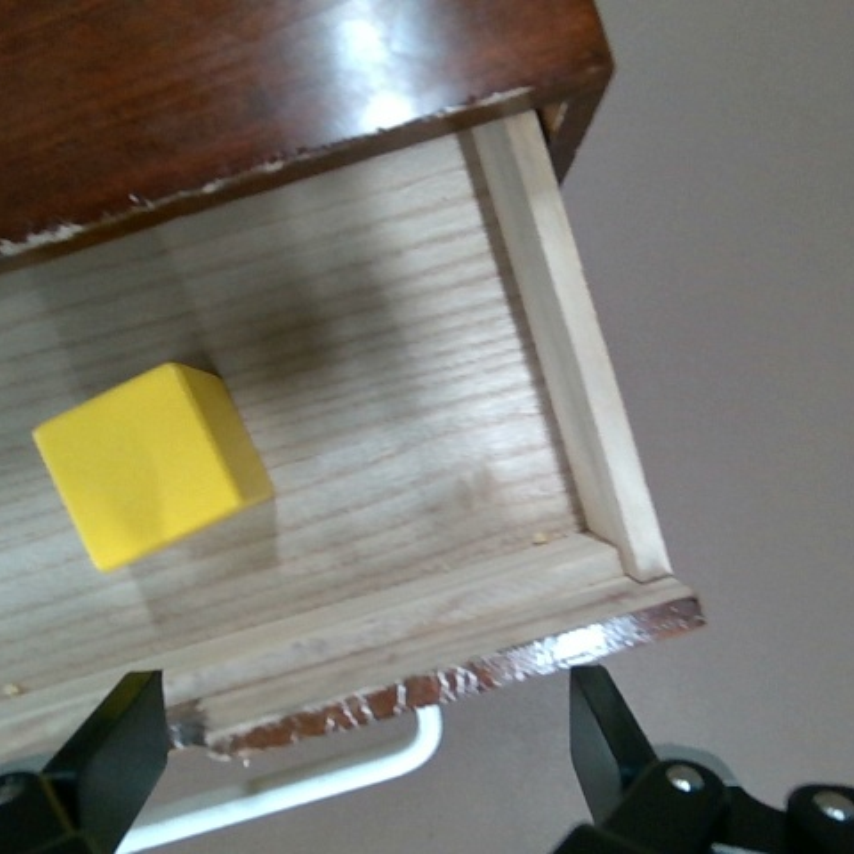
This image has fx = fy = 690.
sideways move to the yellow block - 67 mm left.
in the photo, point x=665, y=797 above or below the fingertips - Below.
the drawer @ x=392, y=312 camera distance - 255 mm.
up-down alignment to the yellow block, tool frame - 45 mm up.
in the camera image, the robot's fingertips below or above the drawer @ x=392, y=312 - Below.
